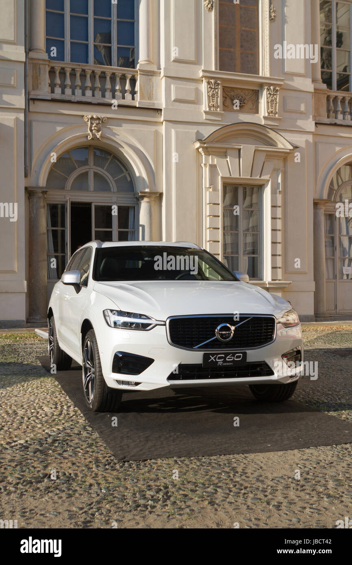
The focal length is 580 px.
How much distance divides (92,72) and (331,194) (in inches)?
286

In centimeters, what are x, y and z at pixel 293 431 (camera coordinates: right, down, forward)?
(90, 114, 448)

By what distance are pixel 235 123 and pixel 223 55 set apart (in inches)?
75.7

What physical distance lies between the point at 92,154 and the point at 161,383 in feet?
35.4

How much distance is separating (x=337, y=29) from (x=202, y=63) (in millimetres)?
4888

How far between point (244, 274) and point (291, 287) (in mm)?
9085

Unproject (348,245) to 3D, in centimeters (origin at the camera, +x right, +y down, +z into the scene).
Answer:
(492, -105, 1666)

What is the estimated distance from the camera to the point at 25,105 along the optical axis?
1320 cm

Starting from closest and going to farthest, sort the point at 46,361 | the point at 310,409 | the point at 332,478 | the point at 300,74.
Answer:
the point at 332,478, the point at 310,409, the point at 46,361, the point at 300,74

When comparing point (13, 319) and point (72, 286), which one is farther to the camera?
point (13, 319)

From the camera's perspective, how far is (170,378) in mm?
4547

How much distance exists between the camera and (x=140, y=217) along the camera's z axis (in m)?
14.3

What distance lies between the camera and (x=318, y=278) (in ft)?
52.4

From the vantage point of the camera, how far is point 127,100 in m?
14.2

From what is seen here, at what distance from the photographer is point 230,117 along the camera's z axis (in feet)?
48.4

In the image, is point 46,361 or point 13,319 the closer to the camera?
point 46,361

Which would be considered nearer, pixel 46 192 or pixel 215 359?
pixel 215 359

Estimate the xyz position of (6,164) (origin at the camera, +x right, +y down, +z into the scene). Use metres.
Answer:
(-3.83, -2.66, 13.17)

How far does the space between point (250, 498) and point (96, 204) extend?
11965 millimetres

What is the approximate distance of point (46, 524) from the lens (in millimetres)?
2777

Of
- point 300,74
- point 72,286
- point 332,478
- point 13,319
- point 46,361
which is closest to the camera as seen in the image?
point 332,478

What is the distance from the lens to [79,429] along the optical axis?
4.52 meters

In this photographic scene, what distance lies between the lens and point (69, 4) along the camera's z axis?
46.6ft
